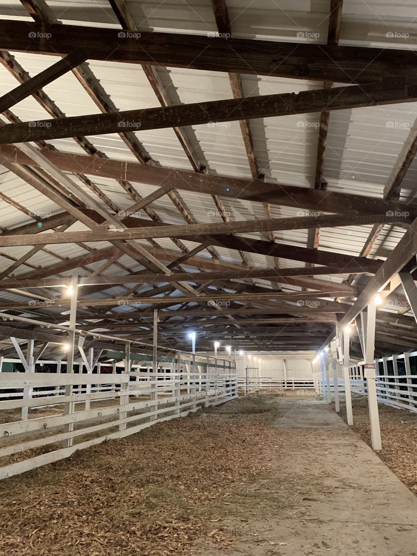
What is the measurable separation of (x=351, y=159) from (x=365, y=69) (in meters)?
1.64

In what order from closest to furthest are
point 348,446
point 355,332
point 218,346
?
point 348,446
point 355,332
point 218,346

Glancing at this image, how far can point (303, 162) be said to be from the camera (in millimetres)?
5346

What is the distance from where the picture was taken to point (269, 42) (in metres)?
3.50

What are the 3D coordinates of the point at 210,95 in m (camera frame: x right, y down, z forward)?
(0.02, -2.18, 4.60)

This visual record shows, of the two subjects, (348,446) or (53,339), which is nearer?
(348,446)

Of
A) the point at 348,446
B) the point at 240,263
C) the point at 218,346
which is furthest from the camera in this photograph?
the point at 218,346

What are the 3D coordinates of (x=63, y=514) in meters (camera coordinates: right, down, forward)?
(-1.53, 2.49, 4.08)

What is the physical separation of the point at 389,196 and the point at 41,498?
5941 millimetres

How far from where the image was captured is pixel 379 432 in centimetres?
793

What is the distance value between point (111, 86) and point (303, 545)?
17.5 feet

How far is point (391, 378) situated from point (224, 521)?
18.6 metres

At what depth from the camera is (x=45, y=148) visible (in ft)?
22.4

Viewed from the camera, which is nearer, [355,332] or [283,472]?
[283,472]

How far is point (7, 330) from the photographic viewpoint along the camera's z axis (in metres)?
10.2

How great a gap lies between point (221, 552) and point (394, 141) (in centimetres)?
445

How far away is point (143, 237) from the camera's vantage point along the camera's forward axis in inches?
264

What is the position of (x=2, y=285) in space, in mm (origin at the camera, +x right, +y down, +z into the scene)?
(-5524, 198, 10390)

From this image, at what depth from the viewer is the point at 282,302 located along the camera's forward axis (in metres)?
15.0

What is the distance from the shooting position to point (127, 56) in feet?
12.1

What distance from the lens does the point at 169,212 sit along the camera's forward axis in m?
8.84

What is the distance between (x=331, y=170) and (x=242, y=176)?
1442 millimetres

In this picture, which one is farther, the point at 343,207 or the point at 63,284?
the point at 63,284
